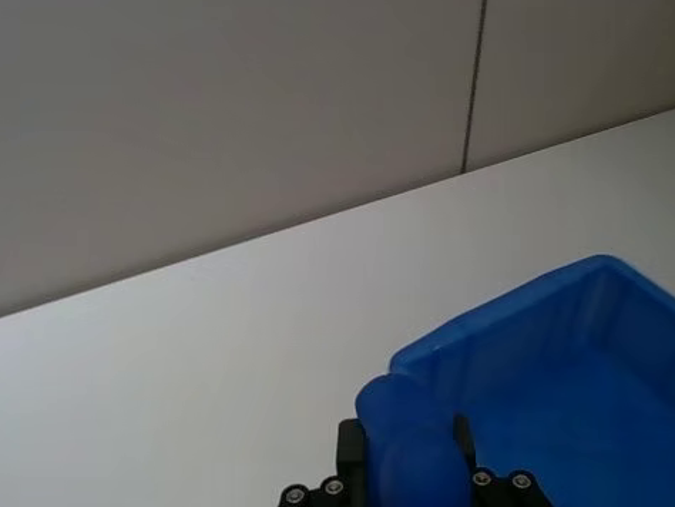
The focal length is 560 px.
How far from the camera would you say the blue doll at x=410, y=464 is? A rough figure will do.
The camera is 148mm from the blue doll at x=410, y=464.
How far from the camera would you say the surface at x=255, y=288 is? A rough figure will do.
The camera is 449mm from the surface at x=255, y=288.
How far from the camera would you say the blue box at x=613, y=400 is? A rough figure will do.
The camera is 348mm from the blue box at x=613, y=400.
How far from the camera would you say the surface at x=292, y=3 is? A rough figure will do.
The camera is 402mm from the surface at x=292, y=3.
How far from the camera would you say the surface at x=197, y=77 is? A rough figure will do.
The camera is 401mm from the surface at x=197, y=77.
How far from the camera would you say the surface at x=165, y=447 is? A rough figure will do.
The camera is 343mm from the surface at x=165, y=447.
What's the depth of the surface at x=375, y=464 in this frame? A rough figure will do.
I'd estimate 155mm.
